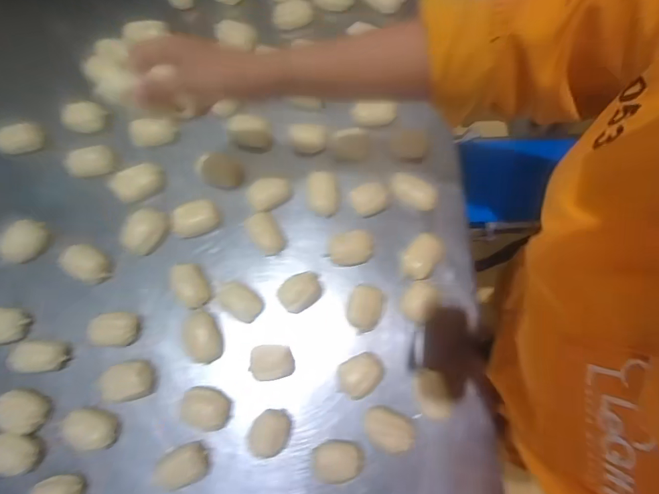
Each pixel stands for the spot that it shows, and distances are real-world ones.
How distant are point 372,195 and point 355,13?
0.334 meters

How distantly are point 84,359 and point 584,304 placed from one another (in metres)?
0.602

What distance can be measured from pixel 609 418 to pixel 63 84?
0.934 m

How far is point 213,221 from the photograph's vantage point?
623 mm

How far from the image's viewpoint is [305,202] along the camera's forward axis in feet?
1.907

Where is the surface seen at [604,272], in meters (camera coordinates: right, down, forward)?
(0.160, 0.014, 0.223)

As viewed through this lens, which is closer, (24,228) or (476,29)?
(476,29)

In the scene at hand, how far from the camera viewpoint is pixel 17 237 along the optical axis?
0.571 meters

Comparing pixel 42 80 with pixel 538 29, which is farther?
pixel 42 80

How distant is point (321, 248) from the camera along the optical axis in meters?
0.572

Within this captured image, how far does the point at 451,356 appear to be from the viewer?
1.701ft

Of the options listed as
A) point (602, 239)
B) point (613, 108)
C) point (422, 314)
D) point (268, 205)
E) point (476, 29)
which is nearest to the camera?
point (602, 239)

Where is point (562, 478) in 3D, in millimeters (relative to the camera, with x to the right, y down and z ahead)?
(148, 147, 246)

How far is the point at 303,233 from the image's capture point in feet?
1.879

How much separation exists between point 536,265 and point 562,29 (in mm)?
174

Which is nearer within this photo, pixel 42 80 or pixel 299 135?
pixel 299 135

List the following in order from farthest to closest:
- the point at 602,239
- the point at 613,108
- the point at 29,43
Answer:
1. the point at 29,43
2. the point at 613,108
3. the point at 602,239

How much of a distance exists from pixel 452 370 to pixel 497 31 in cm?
38.8

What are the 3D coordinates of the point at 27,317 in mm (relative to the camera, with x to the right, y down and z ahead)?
(-394, 92, 547)

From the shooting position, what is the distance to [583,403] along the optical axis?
225mm

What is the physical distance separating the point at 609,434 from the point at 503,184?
1.753 feet

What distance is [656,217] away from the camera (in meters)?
0.202

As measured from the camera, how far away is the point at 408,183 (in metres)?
0.556
